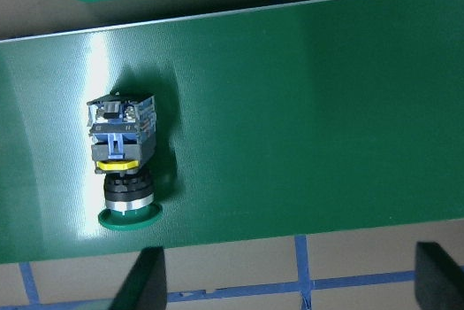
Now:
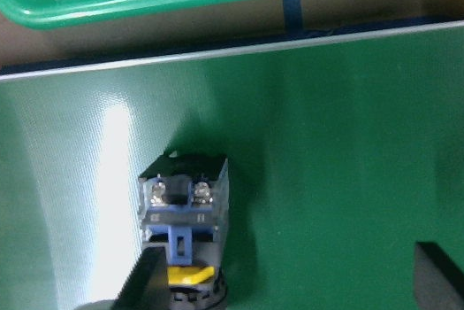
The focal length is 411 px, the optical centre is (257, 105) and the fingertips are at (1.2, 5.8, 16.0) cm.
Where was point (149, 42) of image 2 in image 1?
[165, 10]
